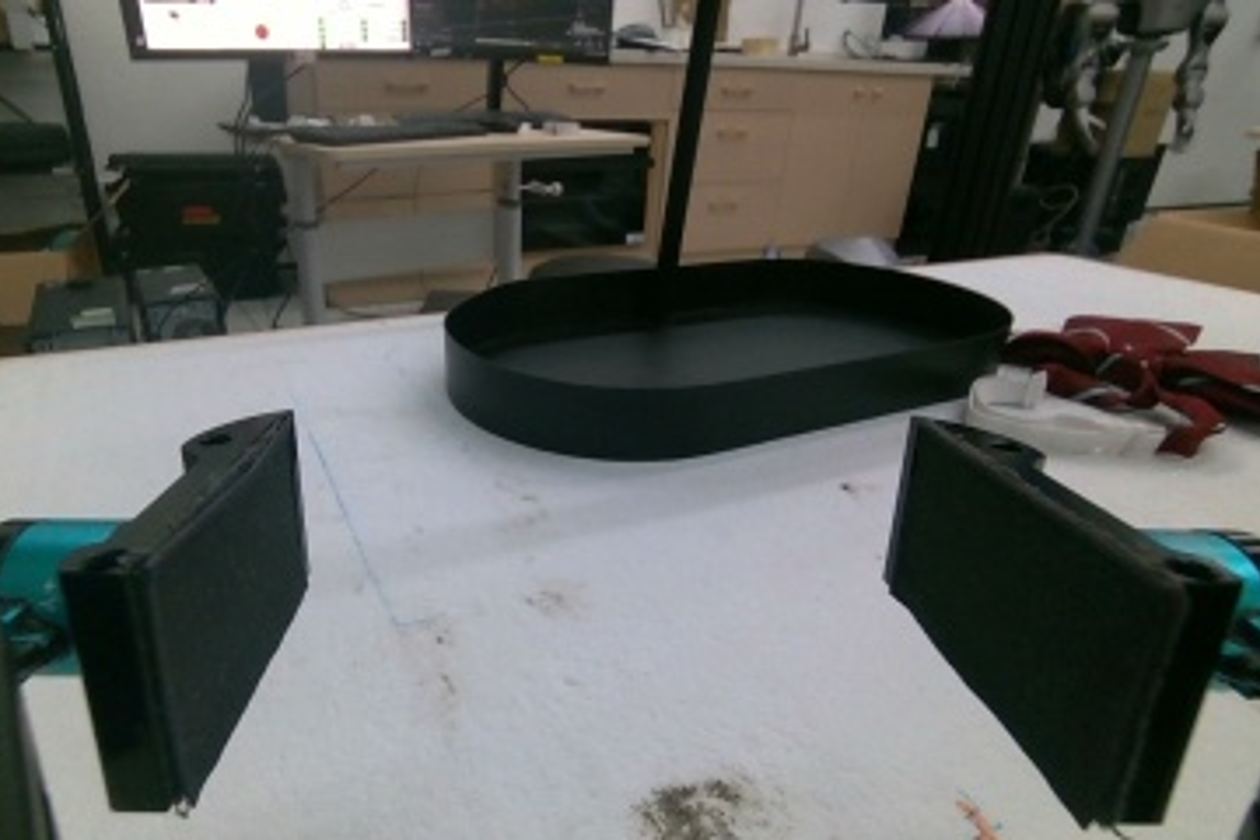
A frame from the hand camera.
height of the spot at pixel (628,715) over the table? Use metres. 0.000 m
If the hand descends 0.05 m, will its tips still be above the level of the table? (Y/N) Y
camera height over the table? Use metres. 0.139 m
